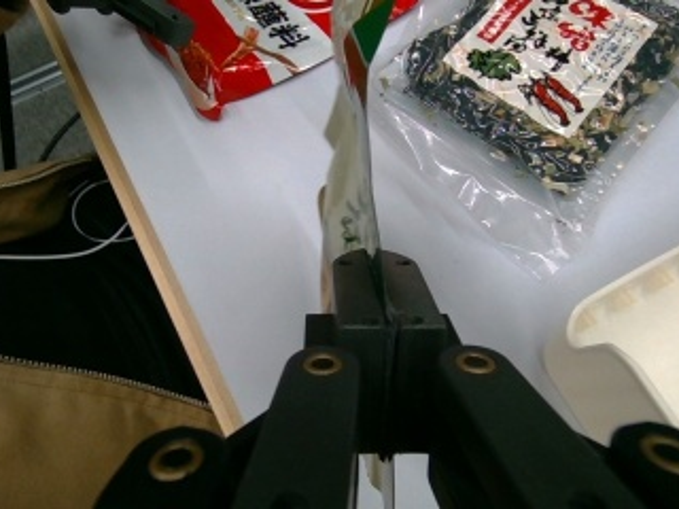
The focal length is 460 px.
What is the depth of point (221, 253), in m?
0.29
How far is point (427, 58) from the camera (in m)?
0.32
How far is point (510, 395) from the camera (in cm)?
6.3
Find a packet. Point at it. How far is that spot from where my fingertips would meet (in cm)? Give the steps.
Where the fingertips would meet: pixel (369, 281), depth ~ 11.2 cm
Packet: pixel (259, 43), depth ~ 34.2 cm
Ahead = object depth - fingertip depth = 34.2 - 11.2 = 23.0 cm
Right of the fingertips ~ -6.3 cm
Down from the fingertips ~ -16.4 cm
Distance = sqrt(ahead**2 + right**2 + down**2) = sqrt(23.0**2 + (-6.3)**2 + (-16.4)**2) = 28.9 cm
